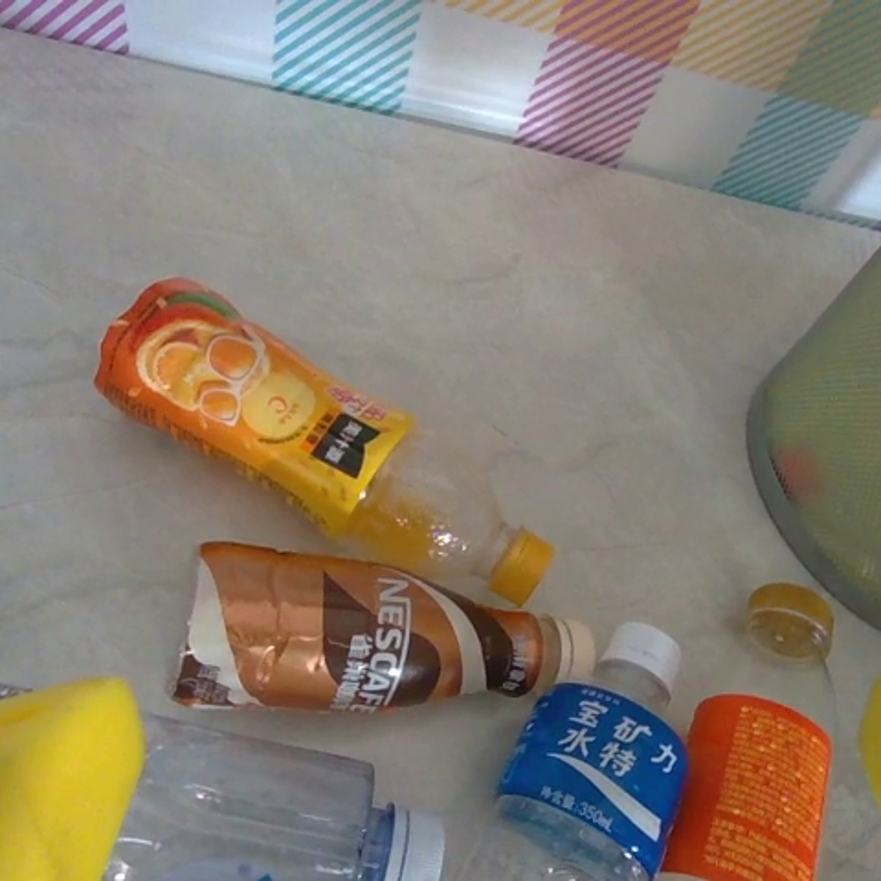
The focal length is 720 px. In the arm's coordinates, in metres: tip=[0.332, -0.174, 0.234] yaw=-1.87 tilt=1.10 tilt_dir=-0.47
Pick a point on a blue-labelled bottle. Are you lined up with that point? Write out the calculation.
Blue-labelled bottle: at (591, 780)
Going straight down, the gripper lands at: (325, 853)
Gap right in the picture ≈ 0.084 m
Gap up in the picture ≈ 0.023 m
Picture right, in the arm's axes = (cos(yaw), sin(yaw)) = (cos(-1.87), sin(-1.87)) = (-0.295, -0.956)
Picture up, in the arm's axes = (-sin(yaw), cos(yaw)) = (0.956, -0.295)
Move = gap right × picture right + gap up × picture up = 0.084 × (-0.295, -0.956) + 0.023 × (0.956, -0.295) = (-0.003, -0.087) m
Goal = tip + move = (0.332, -0.174) + (-0.003, -0.087) = (0.329, -0.261) m
Distance to move = √((-0.003)² + (-0.087)²) = 0.087 m
Lined up (within 0.02 m)? 0.087 ≥ 0.02, so no
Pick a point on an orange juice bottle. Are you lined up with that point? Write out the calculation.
Orange juice bottle: at (197, 371)
Going straight down, the gripper lands at: (325, 853)
Gap right in the picture ≈ -0.074 m
Gap up in the picture ≈ 0.165 m
Picture right, in the arm's axes = (cos(yaw), sin(yaw)) = (cos(-1.87), sin(-1.87)) = (-0.295, -0.956)
Picture up, in the arm's axes = (-sin(yaw), cos(yaw)) = (0.956, -0.295)
Move = gap right × picture right + gap up × picture up = -0.074 × (-0.295, -0.956) + 0.165 × (0.956, -0.295) = (0.180, 0.022) m
Goal = tip + move = (0.332, -0.174) + (0.180, 0.022) = (0.512, -0.152) m
Distance to move = √(0.180² + 0.022²) = 0.181 m
Lined up (within 0.02 m)? 0.181 ≥ 0.02, so no
